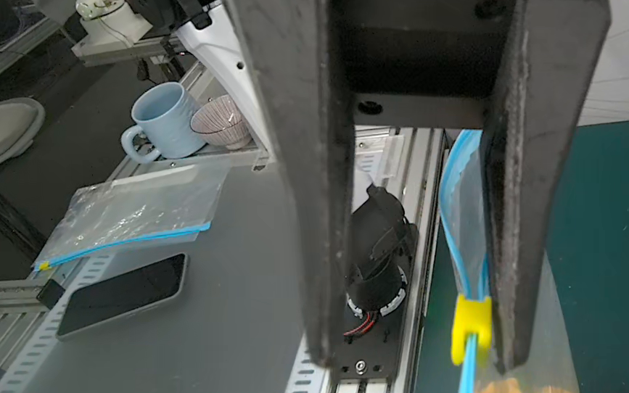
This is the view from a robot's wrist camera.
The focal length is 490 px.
Question: Is the surface at (626,222) farther from the camera than the surface at (154,214), or is it the other way around?
[a] the surface at (626,222)
[b] the surface at (154,214)
Answer: [b] the surface at (154,214)

Question: Range to the surface at (627,184)?
[a] 27.6 cm
[b] 55.5 cm
Answer: [b] 55.5 cm

Question: How far into the scene is the surface at (176,229), counting from the camera?
[a] 150.4 cm
[b] 43.7 cm
[c] 23.6 cm
[d] 81.1 cm
Answer: [d] 81.1 cm

